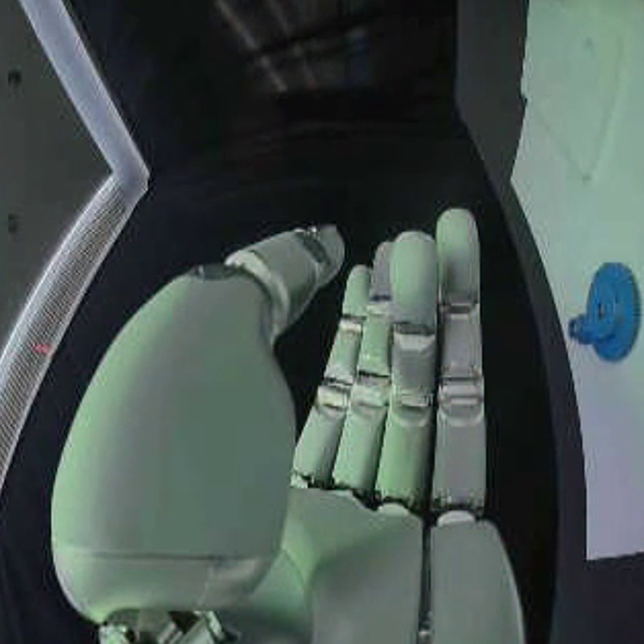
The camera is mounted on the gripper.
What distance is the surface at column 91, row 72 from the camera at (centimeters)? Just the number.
105.4
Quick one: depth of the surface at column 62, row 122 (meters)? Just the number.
0.960
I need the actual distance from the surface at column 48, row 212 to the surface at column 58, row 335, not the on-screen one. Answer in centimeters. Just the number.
55.0
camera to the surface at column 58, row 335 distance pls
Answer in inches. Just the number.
40.0
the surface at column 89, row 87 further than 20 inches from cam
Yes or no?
Yes.
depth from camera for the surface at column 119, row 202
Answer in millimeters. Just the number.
1277
